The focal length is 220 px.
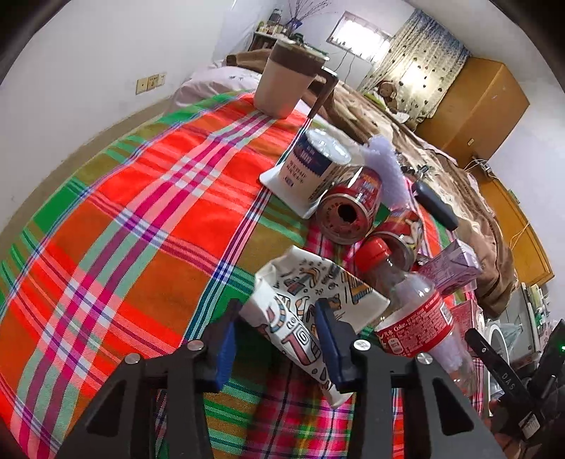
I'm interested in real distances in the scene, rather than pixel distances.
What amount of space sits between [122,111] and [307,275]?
4.161 feet

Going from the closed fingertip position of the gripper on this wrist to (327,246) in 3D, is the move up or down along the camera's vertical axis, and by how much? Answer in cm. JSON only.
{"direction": "up", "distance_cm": 3.6}

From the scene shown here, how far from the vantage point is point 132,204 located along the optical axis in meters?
0.13

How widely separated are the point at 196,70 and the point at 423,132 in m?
2.43

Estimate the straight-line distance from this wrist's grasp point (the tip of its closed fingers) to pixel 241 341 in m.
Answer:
0.03

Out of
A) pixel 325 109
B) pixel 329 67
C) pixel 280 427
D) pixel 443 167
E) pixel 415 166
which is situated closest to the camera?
pixel 280 427

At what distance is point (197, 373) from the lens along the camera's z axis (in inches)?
2.53

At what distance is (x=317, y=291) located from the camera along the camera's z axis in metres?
0.12

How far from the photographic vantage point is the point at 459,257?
0.536 feet

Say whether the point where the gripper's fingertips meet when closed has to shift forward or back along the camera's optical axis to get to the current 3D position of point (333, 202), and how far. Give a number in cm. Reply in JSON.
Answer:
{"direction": "forward", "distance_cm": 3.9}

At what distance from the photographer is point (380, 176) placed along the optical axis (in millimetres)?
209

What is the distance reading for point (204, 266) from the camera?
0.433 ft

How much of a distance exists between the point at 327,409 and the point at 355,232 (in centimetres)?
13.7

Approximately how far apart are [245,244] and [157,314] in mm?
77

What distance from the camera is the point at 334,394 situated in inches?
3.65

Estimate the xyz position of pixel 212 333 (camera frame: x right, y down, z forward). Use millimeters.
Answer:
(-29, 36, 85)

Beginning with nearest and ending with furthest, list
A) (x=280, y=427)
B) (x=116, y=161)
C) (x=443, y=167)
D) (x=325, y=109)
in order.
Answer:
(x=280, y=427) < (x=116, y=161) < (x=325, y=109) < (x=443, y=167)

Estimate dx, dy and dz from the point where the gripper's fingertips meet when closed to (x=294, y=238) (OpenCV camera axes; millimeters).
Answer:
(12, -43, 43)

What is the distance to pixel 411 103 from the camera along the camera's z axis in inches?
69.39

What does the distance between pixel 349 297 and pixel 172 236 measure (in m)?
0.12

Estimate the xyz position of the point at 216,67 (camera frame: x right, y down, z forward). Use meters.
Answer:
(-0.231, -0.662, 0.567)

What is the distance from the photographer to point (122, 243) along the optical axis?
115 mm

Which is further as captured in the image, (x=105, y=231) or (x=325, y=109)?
(x=325, y=109)

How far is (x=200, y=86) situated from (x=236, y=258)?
549 millimetres

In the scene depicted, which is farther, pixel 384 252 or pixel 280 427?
pixel 384 252

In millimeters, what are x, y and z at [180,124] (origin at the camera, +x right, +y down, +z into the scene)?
(-118, -148, 209)
